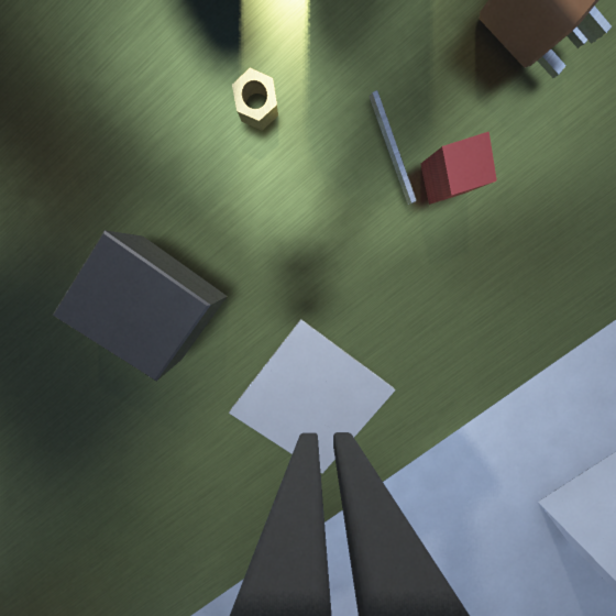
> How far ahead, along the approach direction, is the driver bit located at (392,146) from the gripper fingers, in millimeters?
103 millimeters.
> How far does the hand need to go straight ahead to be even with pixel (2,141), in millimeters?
104 millimeters.
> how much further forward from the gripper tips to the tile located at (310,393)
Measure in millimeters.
104 millimeters.
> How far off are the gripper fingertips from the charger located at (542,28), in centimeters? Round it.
26 centimeters.
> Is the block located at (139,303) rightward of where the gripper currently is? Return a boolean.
False
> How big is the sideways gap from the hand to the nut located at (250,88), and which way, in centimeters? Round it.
Left by 4 centimeters.
